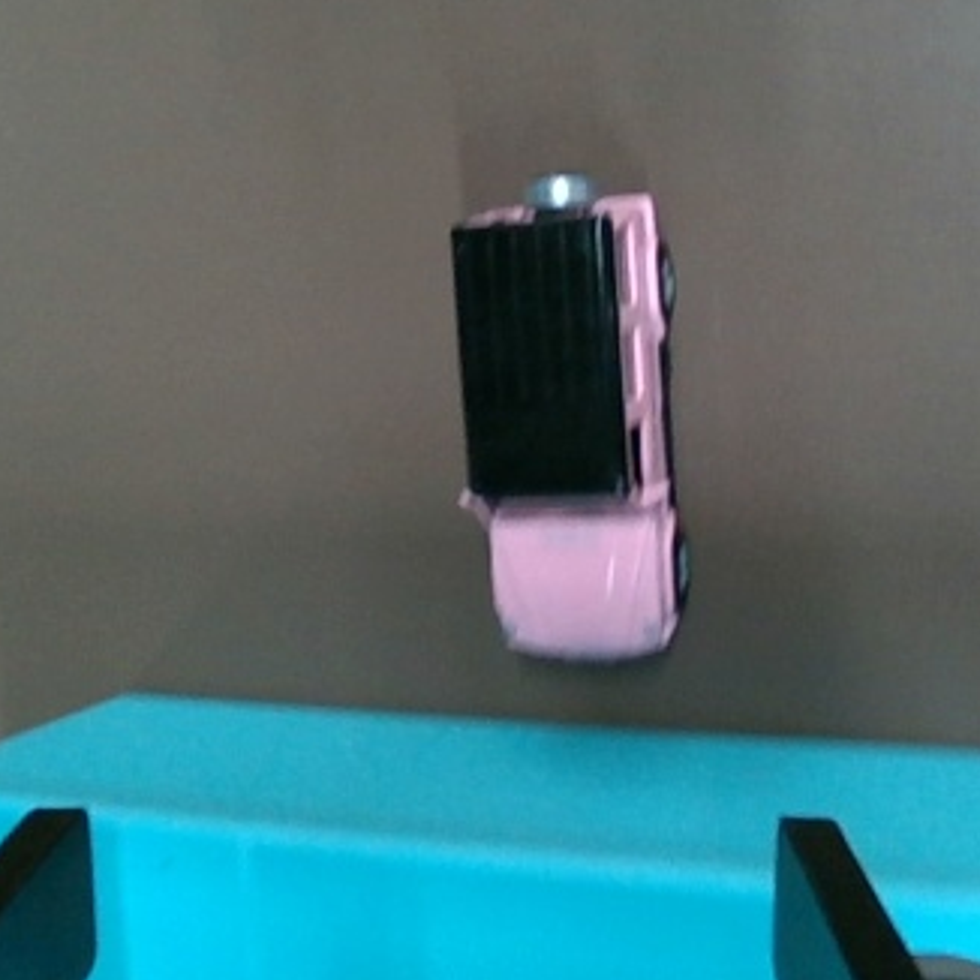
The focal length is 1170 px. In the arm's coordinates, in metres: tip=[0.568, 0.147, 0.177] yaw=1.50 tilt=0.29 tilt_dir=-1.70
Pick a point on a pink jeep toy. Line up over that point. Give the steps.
Pink jeep toy: pixel (563, 278)
Going straight down, the gripper lands at: (633, 590)
Offset right in the image ≈ -0.015 m
Offset up in the image ≈ 0.080 m
Image right, in the arm's axes = (cos(yaw), sin(yaw)) = (cos(1.50), sin(1.50)) = (0.071, 0.997)
Image up, in the arm's axes = (-sin(yaw), cos(yaw)) = (-0.997, 0.071)
Move = offset right * image right + offset up * image up = -0.015 * (0.071, 0.997) + 0.080 * (-0.997, 0.071) = (-0.081, -0.009) m
New position = tip + move = (0.568, 0.147) + (-0.081, -0.009) = (0.487, 0.138) m
Distance to move = sqrt((-0.081)^2 + (-0.009)^2) = 0.081 m
Lined up to begin with (within 0.02 m)? 0.081 >= 0.02, so no
